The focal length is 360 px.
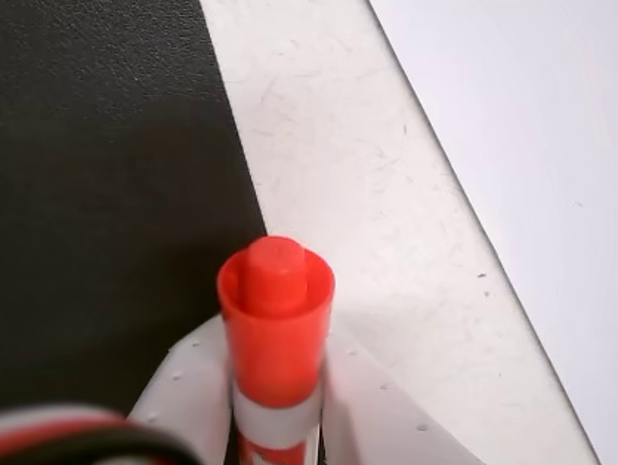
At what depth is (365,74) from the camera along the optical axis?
0.072m

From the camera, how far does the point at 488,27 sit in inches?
2.84

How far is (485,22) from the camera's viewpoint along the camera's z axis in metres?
0.072

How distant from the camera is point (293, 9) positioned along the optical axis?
0.066 meters

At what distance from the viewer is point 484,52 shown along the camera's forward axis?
7.3cm
